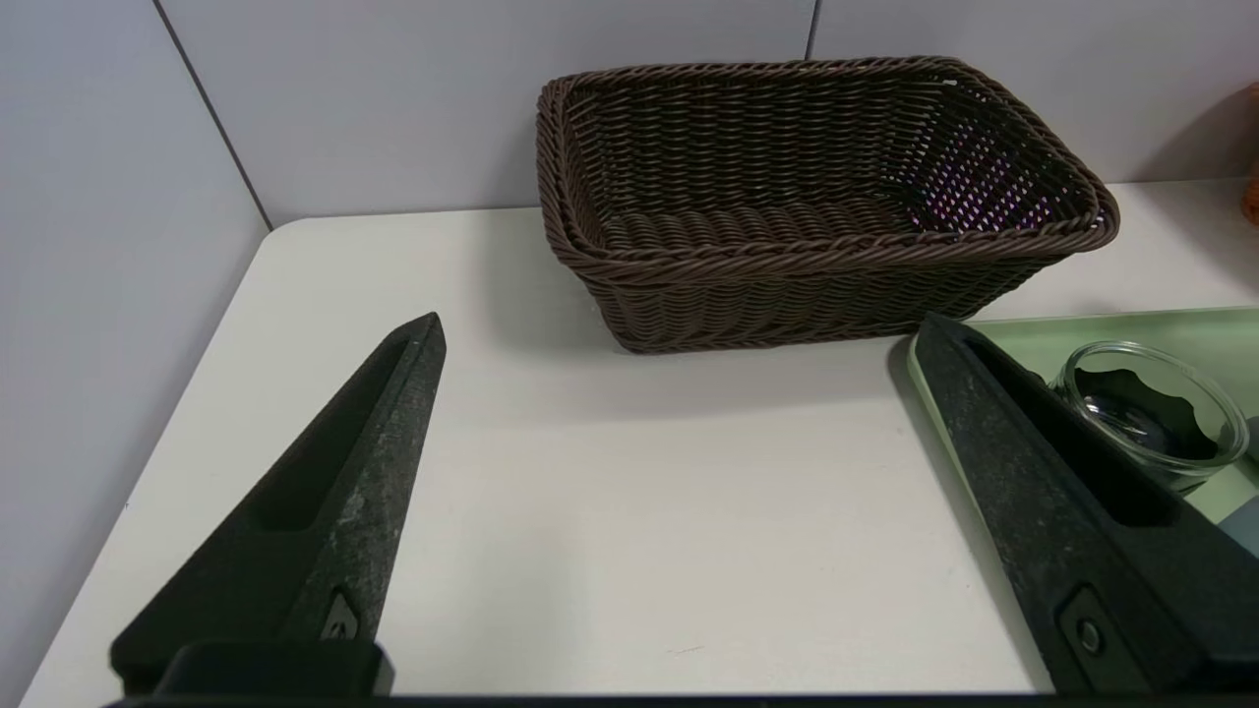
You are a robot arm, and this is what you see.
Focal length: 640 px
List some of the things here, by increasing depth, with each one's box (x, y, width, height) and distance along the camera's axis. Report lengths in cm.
1. clear glass bowl: [1051, 341, 198, 152], 31.6 cm
2. green tray: [908, 308, 351, 216], 38.4 cm
3. brown wicker basket: [537, 57, 581, 296], 47.5 cm

